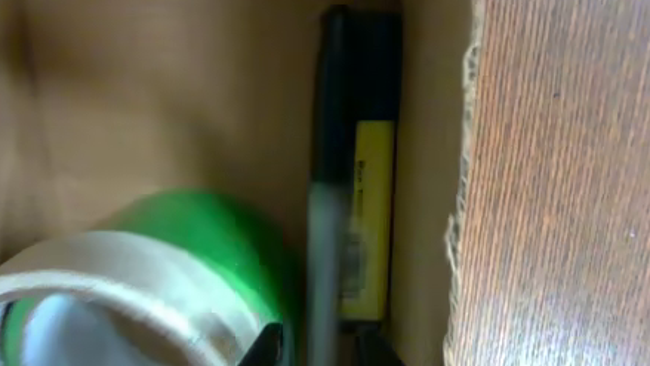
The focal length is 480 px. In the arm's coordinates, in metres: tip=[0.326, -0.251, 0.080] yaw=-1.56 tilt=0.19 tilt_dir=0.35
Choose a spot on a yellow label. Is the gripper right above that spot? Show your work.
Yellow label: at (370, 208)
Going straight down, the gripper lands at: (342, 221)
Gap right in the image ≈ 0.009 m
Gap up in the image ≈ 0.005 m
Image right, in the arm's axes = (cos(yaw), sin(yaw)) = (cos(-1.56), sin(-1.56)) = (0.011, -1.000)
Image up, in the arm's axes = (-sin(yaw), cos(yaw)) = (1.000, 0.011)
Move = gap right · image right + gap up · image up = 0.009 · (0.011, -1.000) + 0.005 · (1.000, 0.011) = (0.005, -0.009) m
Goal = tip + move = (0.326, -0.251) + (0.005, -0.009) = (0.331, -0.260) m
Length of the move = √(0.005² + (-0.009)²) = 0.010 m
Lined up (within 0.02 m)? 0.010 < 0.02, so yes
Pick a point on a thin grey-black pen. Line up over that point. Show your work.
Thin grey-black pen: at (327, 208)
Going straight down, the gripper lands at: (342, 221)
Gap right in the image ≈ -0.005 m
Gap up in the image ≈ 0.005 m
Image right, in the arm's axes = (cos(yaw), sin(yaw)) = (cos(-1.56), sin(-1.56)) = (0.011, -1.000)
Image up, in the arm's axes = (-sin(yaw), cos(yaw)) = (1.000, 0.011)
Move = gap right · image right + gap up · image up = -0.005 · (0.011, -1.000) + 0.005 · (1.000, 0.011) = (0.005, 0.005) m
Goal = tip + move = (0.326, -0.251) + (0.005, 0.005) = (0.331, -0.246) m
Length of the move = √(0.005² + 0.005²) = 0.007 m
Already lined up (within 0.02 m)? 0.007 < 0.02, so yes
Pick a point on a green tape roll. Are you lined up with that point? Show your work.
Green tape roll: at (219, 243)
Going straight down, the gripper lands at: (342, 221)
Gap right in the image ≈ -0.037 m
Gap up in the image ≈ -0.002 m
Image right, in the arm's axes = (cos(yaw), sin(yaw)) = (cos(-1.56), sin(-1.56)) = (0.011, -1.000)
Image up, in the arm's axes = (-sin(yaw), cos(yaw)) = (1.000, 0.011)
Move = gap right · image right + gap up · image up = -0.037 · (0.011, -1.000) + (-0.002) · (1.000, 0.011) = (-0.002, 0.037) m
Goal = tip + move = (0.326, -0.251) + (-0.002, 0.037) = (0.324, -0.214) m
Length of the move = √((-0.002)² + 0.037²) = 0.037 m
Lined up (within 0.02 m)? 0.037 ≥ 0.02, so no
